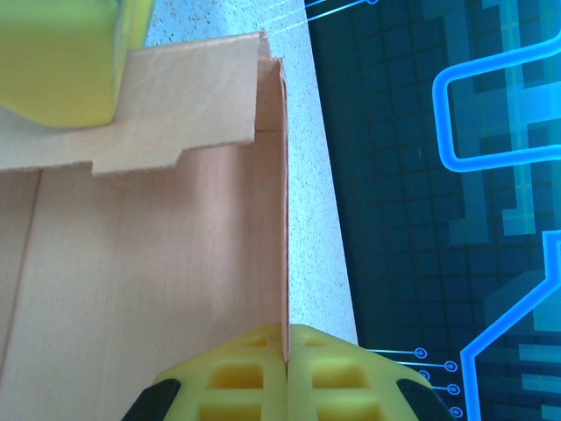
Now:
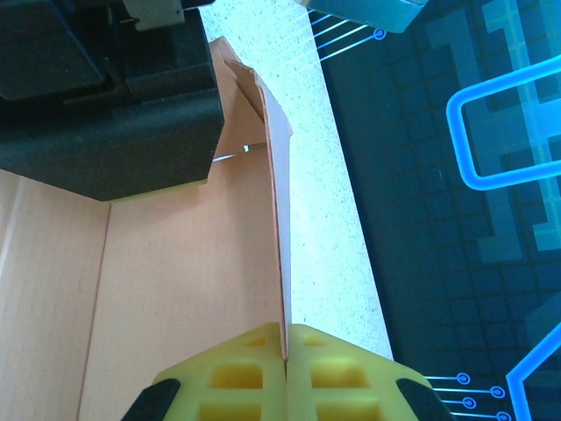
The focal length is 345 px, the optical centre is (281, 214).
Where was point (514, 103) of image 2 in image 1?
[499, 86]
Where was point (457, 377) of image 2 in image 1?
[414, 352]
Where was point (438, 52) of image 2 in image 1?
[431, 24]
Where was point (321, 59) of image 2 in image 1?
[308, 18]
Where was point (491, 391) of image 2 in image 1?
[445, 365]
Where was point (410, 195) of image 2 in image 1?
[388, 171]
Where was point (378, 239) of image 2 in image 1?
[351, 215]
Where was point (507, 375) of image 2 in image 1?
[461, 351]
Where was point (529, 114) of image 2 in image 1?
[513, 98]
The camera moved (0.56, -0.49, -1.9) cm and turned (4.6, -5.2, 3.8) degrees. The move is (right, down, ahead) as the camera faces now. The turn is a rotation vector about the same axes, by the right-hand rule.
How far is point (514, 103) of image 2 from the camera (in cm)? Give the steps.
Same point in image 1: (499, 86)
Lens distortion: small
Without the rotation = (499, 86) rotated by (-4.6, 5.2, -3.8) degrees = (530, 94)
Parallax in x = 530 - 514 = 16 px
Pixels from centre = 530 - 281 = 249 px
Depth = (focal length * move right - pixels from centre * move ahead) / parallax = (345 * 0.56 - 249 * (-1.9)) / 16 = (193.2 - (-473.1)) / 16 = 666.3 / 16 = 41.6 cm
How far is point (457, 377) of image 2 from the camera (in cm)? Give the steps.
Same point in image 1: (414, 352)
Lens distortion: small
Without the rotation = (414, 352) rotated by (-4.6, 5.2, -3.8) degrees = (468, 381)
Parallax in x = 468 - 457 = 11 px
Pixels from centre = 468 - 281 = 187 px
Depth = (focal length * move right - pixels from centre * move ahead) / parallax = (345 * 0.56 - 187 * (-1.9)) / 11 = (193.2 - (-355.3)) / 11 = 548.5 / 11 = 49.9 cm
